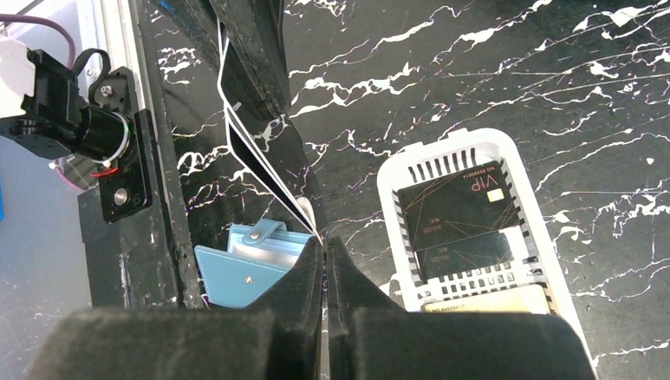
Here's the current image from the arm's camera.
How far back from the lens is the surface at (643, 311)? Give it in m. 0.27 m.
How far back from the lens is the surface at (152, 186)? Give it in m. 0.44 m.
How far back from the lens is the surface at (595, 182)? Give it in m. 0.29 m.
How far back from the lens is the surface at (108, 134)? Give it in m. 0.43 m.
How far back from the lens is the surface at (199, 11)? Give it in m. 0.10 m.
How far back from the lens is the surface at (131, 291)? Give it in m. 0.42 m.
